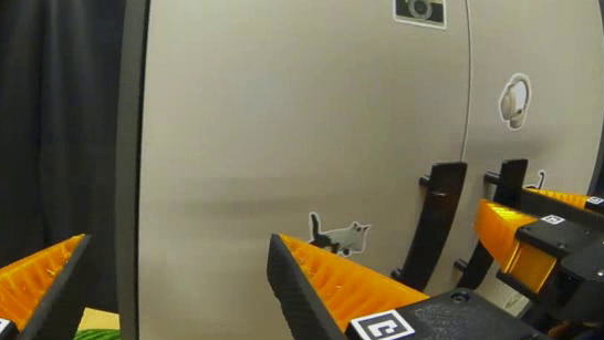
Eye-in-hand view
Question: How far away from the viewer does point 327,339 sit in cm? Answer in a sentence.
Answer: That's 9 cm.

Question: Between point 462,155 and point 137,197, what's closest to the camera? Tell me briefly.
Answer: Looks like point 137,197.

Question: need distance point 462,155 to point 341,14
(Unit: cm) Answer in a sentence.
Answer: My estimate is 16 cm.

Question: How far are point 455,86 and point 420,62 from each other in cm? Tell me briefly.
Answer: Estimated: 4 cm.

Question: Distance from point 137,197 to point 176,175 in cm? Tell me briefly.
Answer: Just about 3 cm.

